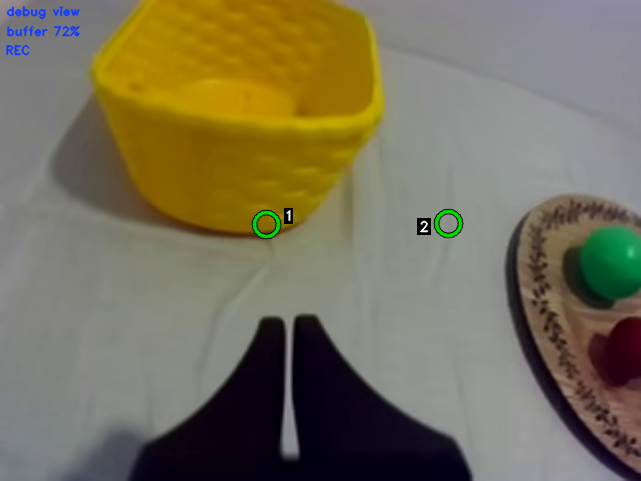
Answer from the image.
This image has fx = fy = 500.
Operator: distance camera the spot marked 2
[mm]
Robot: The camera is 417 mm from the spot marked 2.
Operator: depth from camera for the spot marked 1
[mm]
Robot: Somewhere near 343 mm.
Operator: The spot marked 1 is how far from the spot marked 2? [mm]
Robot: approx 165 mm
